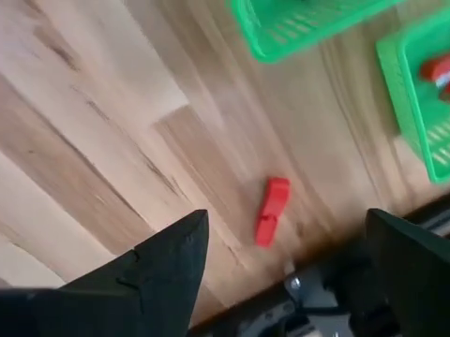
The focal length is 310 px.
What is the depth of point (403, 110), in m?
0.23
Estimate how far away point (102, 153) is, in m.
0.23
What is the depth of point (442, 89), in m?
0.25
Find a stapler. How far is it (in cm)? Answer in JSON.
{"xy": [272, 211], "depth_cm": 27.6}
